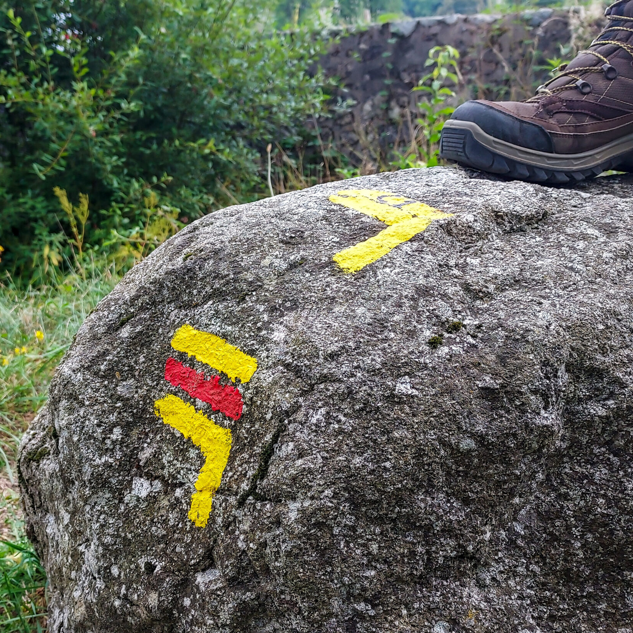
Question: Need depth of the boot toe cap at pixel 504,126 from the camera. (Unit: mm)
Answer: 905 mm.

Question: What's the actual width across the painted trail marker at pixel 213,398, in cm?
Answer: 7.5 cm.

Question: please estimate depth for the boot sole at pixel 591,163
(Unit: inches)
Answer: 36.7 in.

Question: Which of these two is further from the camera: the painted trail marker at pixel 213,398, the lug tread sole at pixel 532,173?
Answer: The lug tread sole.

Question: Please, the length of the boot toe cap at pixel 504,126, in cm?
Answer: 11.6 cm.

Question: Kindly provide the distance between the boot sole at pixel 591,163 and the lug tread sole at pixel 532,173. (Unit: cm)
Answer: 7.1 cm.

